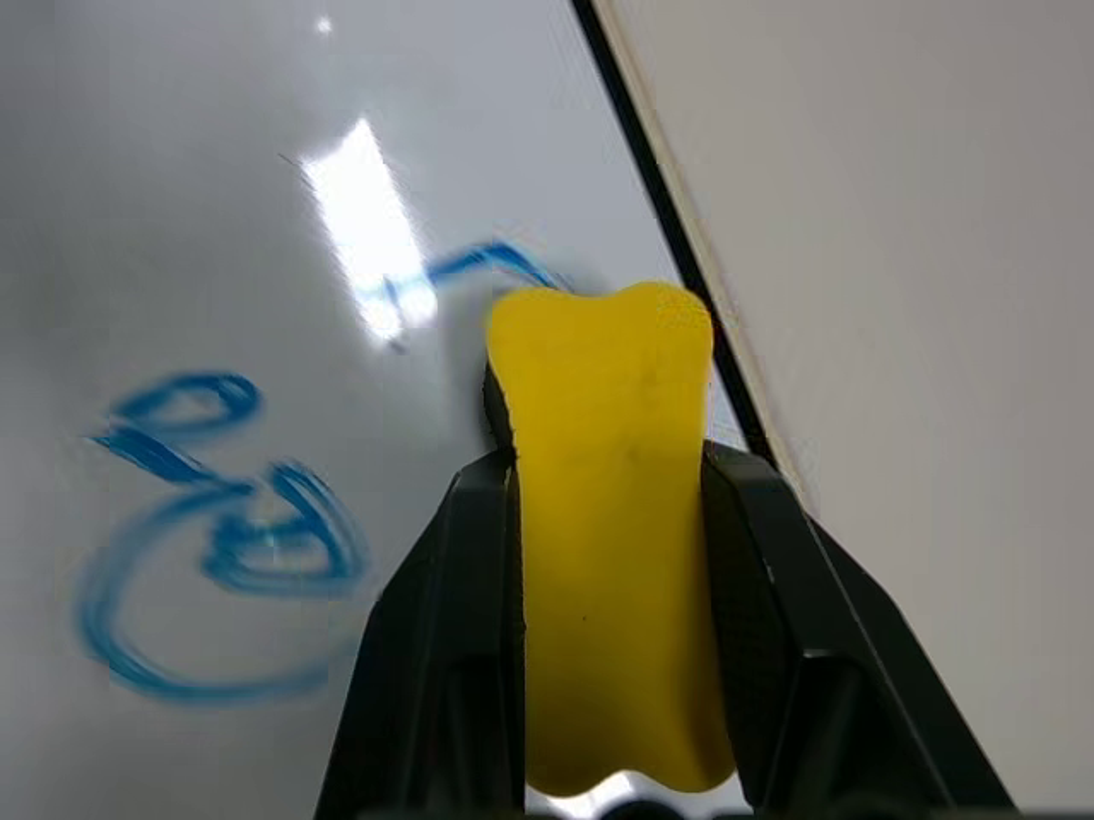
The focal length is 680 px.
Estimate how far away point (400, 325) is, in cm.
11.4
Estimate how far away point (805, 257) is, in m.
0.139
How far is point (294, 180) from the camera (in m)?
0.113
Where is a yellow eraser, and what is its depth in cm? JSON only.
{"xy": [609, 515], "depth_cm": 8.5}
